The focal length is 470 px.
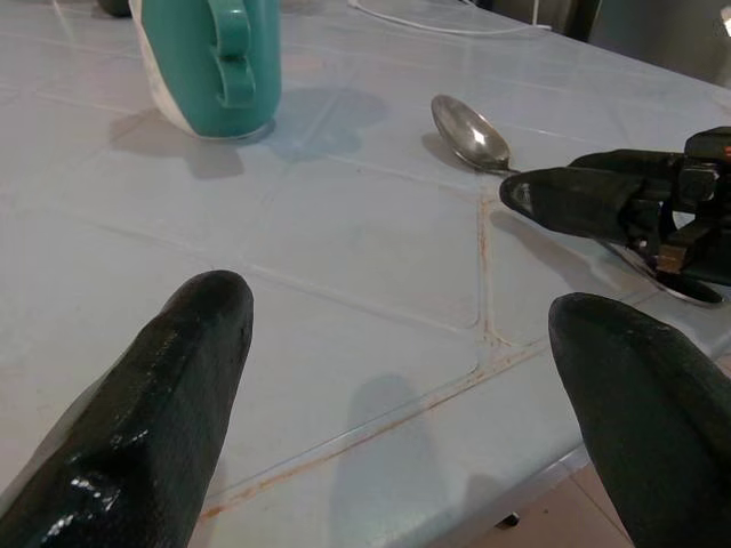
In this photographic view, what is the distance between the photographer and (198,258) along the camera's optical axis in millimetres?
199

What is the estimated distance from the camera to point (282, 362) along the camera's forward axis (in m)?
0.160

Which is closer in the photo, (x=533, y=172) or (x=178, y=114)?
(x=533, y=172)

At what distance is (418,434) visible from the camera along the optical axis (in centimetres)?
14.3

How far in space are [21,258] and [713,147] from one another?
11.14 inches

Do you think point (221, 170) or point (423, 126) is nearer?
point (221, 170)

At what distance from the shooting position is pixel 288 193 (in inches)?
9.65

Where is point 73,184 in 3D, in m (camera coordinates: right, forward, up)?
(-0.155, 0.241, 0.046)

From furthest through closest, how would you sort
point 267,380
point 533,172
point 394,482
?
point 533,172 > point 267,380 > point 394,482

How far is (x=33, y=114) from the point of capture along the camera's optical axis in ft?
1.008

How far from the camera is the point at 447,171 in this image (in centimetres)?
27.6

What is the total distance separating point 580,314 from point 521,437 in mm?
71

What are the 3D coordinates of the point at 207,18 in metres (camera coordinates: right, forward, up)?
(-0.079, 0.225, 0.123)

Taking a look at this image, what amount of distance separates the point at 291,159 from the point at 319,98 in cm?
10.4

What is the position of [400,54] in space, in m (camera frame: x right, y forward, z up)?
(0.030, 0.471, 0.221)

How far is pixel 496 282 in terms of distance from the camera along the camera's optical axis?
0.201m

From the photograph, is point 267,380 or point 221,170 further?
point 221,170

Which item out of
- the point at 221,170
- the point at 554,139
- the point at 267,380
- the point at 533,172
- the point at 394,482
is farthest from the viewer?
the point at 554,139

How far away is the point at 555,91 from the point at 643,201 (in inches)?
10.44

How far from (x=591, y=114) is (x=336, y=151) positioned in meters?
0.224

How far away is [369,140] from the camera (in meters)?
0.303

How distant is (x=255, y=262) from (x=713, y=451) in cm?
17.1

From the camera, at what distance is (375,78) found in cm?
40.2
